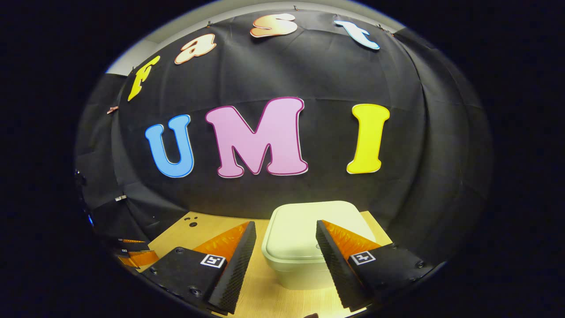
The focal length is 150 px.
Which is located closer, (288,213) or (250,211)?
(288,213)

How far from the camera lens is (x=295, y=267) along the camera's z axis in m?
0.17

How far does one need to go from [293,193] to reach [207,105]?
0.52m

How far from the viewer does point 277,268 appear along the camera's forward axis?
0.607ft

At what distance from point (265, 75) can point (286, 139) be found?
26.9 centimetres

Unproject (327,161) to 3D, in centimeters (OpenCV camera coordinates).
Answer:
(16.2, -0.8, 48.9)

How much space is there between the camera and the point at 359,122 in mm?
415

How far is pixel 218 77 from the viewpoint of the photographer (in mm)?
394

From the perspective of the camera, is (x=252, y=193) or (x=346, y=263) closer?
(x=346, y=263)

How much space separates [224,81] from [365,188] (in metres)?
0.75

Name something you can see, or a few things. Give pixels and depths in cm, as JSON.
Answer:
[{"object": "lone closed garbage bin", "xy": [309, 238], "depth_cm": 21.7}]

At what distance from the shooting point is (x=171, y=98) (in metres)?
0.41

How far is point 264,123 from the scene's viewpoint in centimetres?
44.7

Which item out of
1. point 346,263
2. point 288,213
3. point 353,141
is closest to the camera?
point 346,263

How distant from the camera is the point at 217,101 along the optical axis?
1.395ft

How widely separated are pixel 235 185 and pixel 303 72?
21.92 inches

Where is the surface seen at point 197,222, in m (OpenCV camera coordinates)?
(-0.503, 0.398, 0.669)

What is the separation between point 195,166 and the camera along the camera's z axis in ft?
1.74
